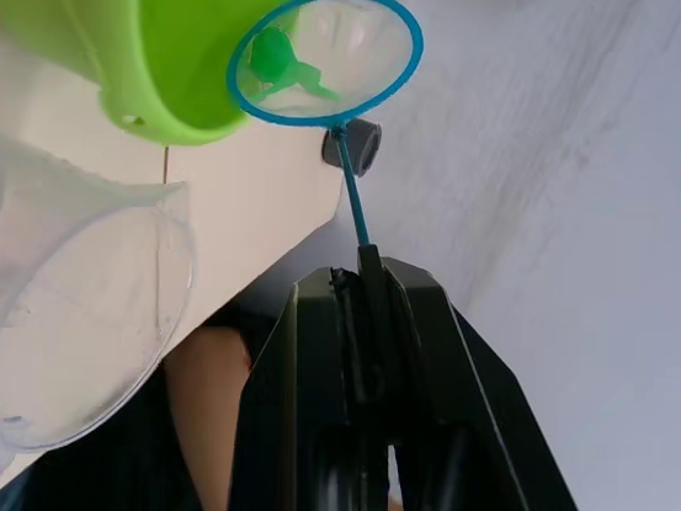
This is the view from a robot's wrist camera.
Quick one: depth of the green fish at <276, 59> in inches? No need to be exact.
Answer:
Approx. 7 in
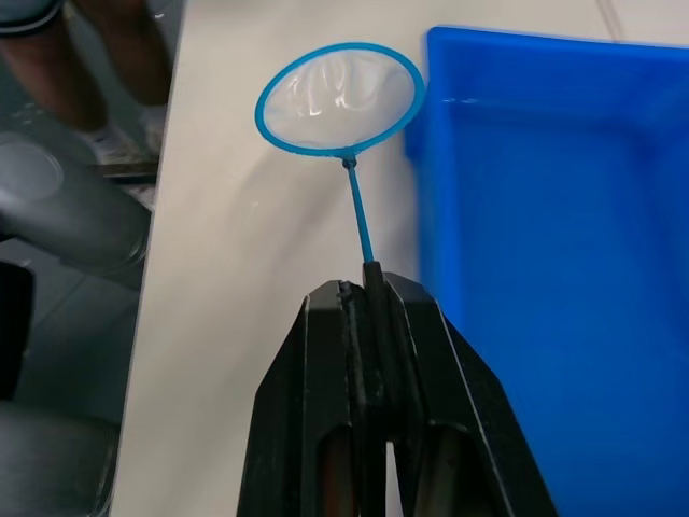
Quick one: depth of the point at <170, 327> in inches? No need to be exact.
Answer:
Approx. 9 in
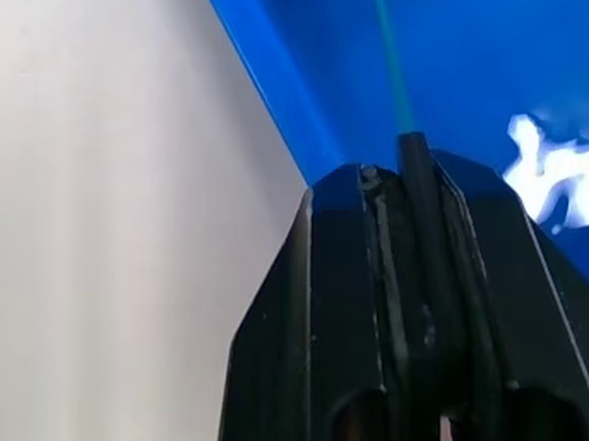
Quick one: depth of the point at <4, 12> in inches? No need to be exact.
Answer:
Approx. 9 in
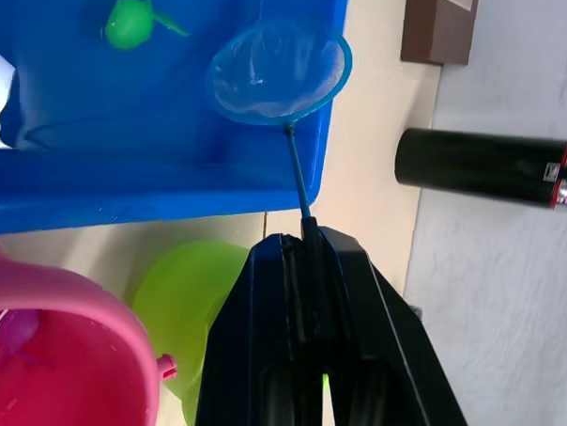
Quick one: depth of the pink bucket at <39, 366> in inches? No need to be exact.
Answer:
Approx. 6 in
